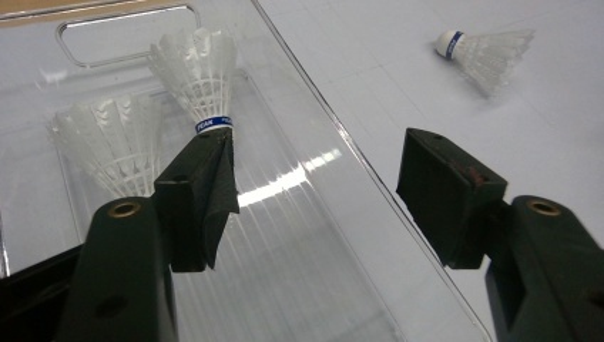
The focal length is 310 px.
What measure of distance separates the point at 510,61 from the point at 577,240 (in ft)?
0.86

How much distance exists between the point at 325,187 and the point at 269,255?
0.215 feet

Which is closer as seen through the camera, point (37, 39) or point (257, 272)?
point (257, 272)

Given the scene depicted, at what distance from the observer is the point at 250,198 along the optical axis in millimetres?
217

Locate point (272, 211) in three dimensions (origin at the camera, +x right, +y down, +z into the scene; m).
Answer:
(-0.021, 0.027, 0.215)

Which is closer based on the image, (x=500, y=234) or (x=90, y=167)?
(x=500, y=234)

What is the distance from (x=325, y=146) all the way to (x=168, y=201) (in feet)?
0.61

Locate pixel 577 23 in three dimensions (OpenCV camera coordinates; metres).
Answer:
(0.349, -0.190, 0.389)

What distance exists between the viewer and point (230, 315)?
0.590 ft

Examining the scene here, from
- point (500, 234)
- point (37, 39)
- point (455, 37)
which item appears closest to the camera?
point (500, 234)

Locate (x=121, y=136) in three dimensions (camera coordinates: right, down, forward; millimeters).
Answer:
(-100, -20, 168)

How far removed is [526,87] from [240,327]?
1.164ft

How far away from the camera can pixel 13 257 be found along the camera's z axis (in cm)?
17.8

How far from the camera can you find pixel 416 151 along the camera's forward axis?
99 millimetres

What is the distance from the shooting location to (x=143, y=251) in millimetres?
60

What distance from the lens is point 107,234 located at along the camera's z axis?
63 millimetres

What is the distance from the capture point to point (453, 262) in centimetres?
8.3

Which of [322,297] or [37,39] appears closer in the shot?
[322,297]

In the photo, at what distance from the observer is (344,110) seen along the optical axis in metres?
0.27

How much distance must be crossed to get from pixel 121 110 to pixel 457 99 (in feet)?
0.93

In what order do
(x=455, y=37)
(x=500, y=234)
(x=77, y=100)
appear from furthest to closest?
(x=455, y=37)
(x=77, y=100)
(x=500, y=234)

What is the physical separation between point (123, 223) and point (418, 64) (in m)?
0.32

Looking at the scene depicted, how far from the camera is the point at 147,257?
5.9cm
